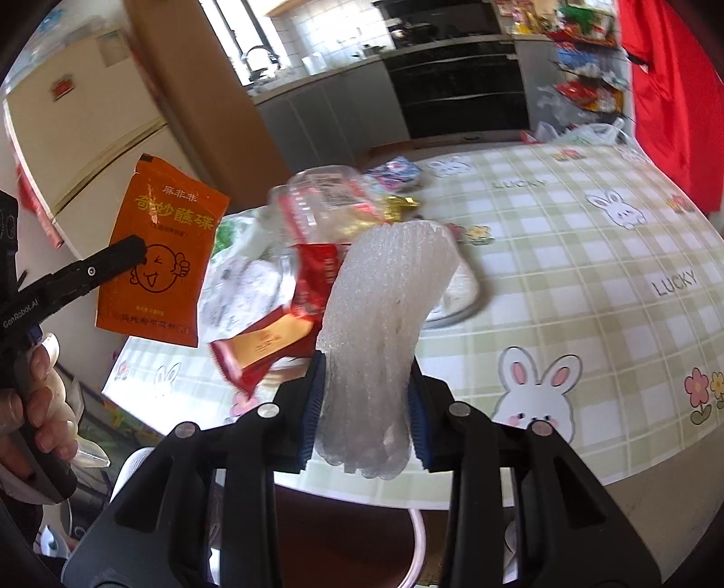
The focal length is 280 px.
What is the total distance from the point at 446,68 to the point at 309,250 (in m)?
1.87

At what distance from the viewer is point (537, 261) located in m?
0.26

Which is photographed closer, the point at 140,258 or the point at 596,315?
the point at 140,258

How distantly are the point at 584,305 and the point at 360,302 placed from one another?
0.757 ft

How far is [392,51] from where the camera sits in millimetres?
1344

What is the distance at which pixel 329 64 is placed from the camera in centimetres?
190.4

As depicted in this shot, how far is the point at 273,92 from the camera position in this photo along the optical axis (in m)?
1.03

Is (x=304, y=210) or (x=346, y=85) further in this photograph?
(x=346, y=85)

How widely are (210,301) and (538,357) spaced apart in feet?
1.28

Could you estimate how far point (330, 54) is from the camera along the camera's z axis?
184.6cm

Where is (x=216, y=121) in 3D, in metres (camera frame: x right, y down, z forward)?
(-0.501, -0.579, 0.733)

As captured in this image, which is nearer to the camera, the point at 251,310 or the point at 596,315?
the point at 596,315

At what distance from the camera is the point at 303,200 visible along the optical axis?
324mm

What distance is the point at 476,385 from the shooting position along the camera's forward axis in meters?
0.20

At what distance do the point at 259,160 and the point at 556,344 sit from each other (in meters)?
1.08

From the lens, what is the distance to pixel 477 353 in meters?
0.22

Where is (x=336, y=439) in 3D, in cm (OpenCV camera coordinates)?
(-1.0, 5.7, 9.5)

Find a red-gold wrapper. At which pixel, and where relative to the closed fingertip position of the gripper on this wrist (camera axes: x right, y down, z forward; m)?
(267, 343), offset (-0.091, 0.014, 0.118)

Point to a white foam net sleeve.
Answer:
(384, 325)
